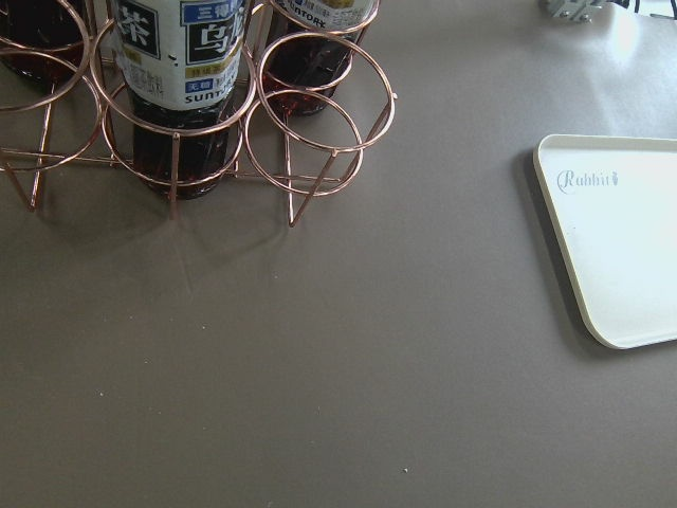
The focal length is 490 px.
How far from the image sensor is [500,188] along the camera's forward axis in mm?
472

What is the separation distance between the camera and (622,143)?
54.6 centimetres

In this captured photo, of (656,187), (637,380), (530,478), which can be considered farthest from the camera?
(656,187)

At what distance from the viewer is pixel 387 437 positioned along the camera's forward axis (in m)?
0.358

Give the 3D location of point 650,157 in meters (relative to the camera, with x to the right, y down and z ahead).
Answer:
(0.355, -0.114, 0.560)

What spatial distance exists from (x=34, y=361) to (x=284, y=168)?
8.73 inches

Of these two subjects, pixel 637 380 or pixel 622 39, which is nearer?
pixel 637 380

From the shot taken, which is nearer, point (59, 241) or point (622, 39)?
point (59, 241)

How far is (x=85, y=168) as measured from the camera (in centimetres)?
35.1

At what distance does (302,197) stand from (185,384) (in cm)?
16.8

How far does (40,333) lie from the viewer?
0.308 metres

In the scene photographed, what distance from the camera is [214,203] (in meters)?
0.373

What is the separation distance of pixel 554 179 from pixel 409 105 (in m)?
0.167

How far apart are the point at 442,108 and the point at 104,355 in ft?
1.204

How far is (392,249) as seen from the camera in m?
0.411

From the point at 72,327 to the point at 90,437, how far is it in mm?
70

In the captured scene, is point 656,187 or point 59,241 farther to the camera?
point 656,187

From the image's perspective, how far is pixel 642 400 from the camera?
444 mm

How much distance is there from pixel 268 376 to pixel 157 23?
0.748ft

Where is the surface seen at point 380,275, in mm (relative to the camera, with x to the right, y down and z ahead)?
(34, 15, 399)

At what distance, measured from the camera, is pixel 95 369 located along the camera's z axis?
0.311m

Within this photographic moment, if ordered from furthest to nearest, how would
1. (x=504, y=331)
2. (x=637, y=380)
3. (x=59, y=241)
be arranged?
(x=637, y=380), (x=504, y=331), (x=59, y=241)

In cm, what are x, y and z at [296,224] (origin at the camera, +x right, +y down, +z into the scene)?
(-3.4, -2.5, 39.0)
